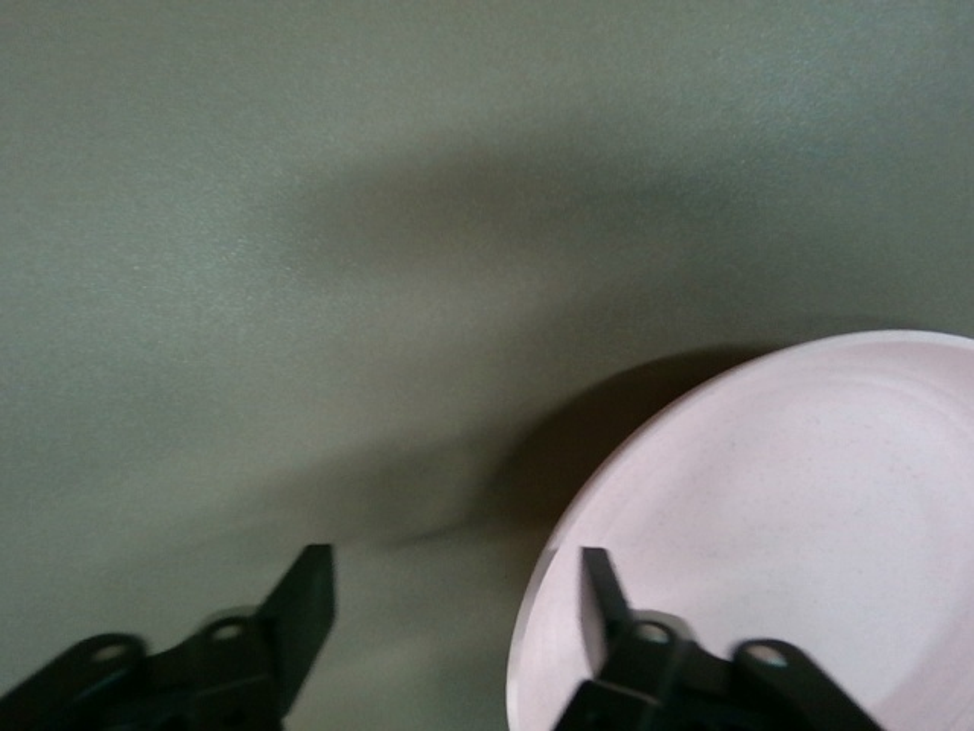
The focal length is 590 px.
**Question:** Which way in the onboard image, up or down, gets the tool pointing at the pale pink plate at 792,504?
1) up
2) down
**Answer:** 1) up

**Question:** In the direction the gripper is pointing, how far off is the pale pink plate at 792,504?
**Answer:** 0.028 m

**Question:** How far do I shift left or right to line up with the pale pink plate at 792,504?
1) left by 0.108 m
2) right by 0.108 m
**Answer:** 2) right by 0.108 m

